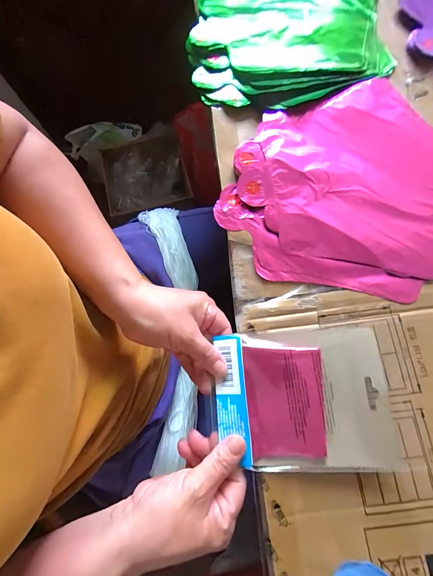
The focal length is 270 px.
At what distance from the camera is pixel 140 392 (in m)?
0.34

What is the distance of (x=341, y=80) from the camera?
33.2 cm

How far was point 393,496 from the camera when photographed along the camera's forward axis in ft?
0.83

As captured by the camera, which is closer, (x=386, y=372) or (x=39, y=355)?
(x=39, y=355)

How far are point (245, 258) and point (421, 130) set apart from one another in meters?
0.27

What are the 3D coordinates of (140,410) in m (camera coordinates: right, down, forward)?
(-0.093, 0.148, 0.344)

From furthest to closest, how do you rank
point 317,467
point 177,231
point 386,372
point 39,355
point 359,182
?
point 177,231
point 359,182
point 386,372
point 317,467
point 39,355

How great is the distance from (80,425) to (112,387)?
4.4 cm

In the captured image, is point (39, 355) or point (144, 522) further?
point (144, 522)

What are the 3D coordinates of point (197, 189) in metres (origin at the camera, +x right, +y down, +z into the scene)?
(-0.063, -0.330, 0.886)

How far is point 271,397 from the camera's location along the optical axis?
26.0cm

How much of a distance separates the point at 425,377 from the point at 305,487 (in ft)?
0.50

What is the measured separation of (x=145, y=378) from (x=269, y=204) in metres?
0.25

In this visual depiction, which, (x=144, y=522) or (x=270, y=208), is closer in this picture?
(x=144, y=522)

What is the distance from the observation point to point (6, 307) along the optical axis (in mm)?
153

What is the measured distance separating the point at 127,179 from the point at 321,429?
87.1 centimetres

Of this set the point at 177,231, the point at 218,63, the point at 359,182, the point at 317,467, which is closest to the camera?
the point at 317,467

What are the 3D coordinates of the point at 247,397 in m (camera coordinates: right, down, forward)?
(0.029, 0.101, 0.264)

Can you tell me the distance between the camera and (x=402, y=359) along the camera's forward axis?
27.4 cm

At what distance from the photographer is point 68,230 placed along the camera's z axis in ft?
0.79

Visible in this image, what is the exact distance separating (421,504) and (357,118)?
1.301 ft

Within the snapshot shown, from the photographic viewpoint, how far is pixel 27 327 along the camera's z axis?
16.5 cm

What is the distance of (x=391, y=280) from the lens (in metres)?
0.29
